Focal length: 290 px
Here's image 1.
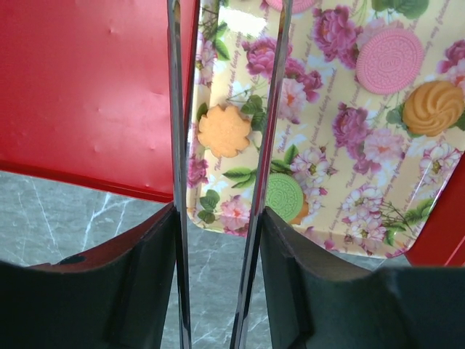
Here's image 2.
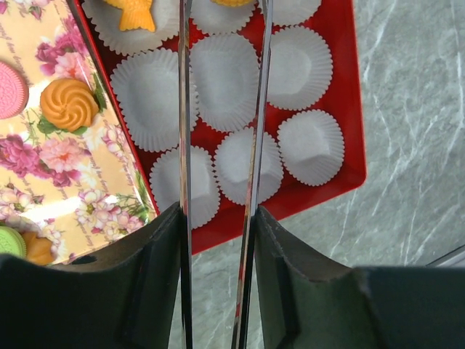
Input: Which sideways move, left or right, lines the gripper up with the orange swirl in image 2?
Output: Left.
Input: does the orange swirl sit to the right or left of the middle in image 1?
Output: Right.
